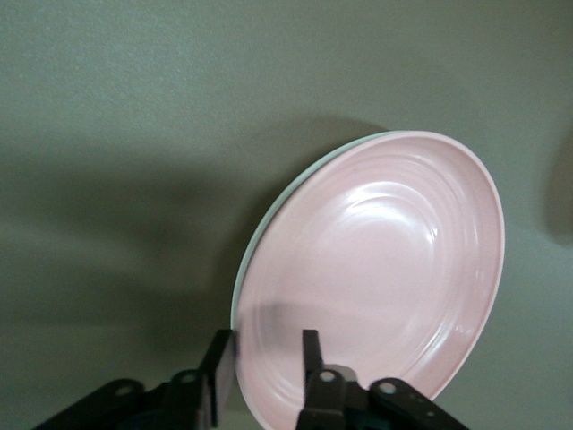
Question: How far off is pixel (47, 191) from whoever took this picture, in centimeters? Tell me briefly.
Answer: Seen from the camera, pixel (47, 191) lies at a depth of 14.7cm.

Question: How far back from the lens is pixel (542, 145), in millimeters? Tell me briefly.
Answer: From where the picture was taken, pixel (542, 145) is about 259mm away.

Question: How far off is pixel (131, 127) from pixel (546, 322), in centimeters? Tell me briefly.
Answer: As the crow flies, pixel (546, 322) to pixel (131, 127) is 38.5cm.

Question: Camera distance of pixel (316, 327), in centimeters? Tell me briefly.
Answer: The range from the camera to pixel (316, 327) is 19.2cm.

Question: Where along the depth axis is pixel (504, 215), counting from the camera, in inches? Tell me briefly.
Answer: From the lens, pixel (504, 215) is about 10.4in away.

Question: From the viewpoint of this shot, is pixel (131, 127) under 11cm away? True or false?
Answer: False.

